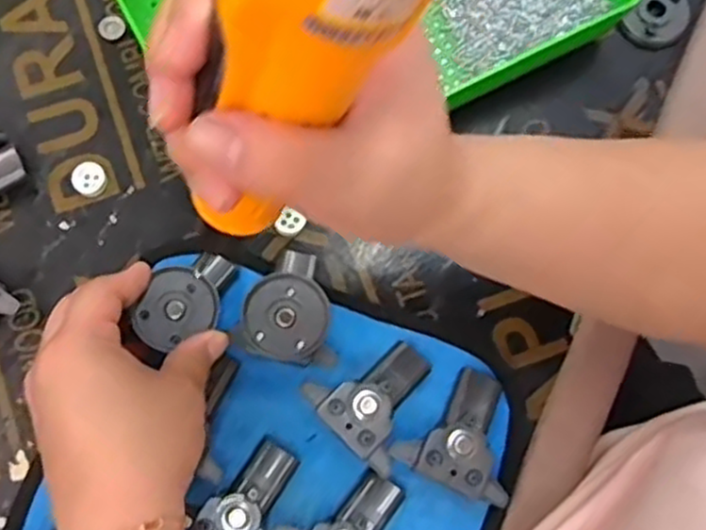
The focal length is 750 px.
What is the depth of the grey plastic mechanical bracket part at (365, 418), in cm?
37.2
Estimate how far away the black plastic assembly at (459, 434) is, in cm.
36.8
